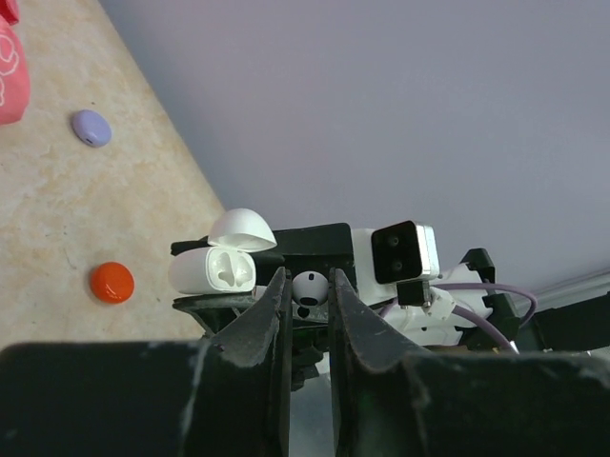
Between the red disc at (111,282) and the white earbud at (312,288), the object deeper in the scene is the red disc.
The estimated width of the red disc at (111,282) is 4.8 centimeters.
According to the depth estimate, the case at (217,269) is 16.9 centimeters from the camera.
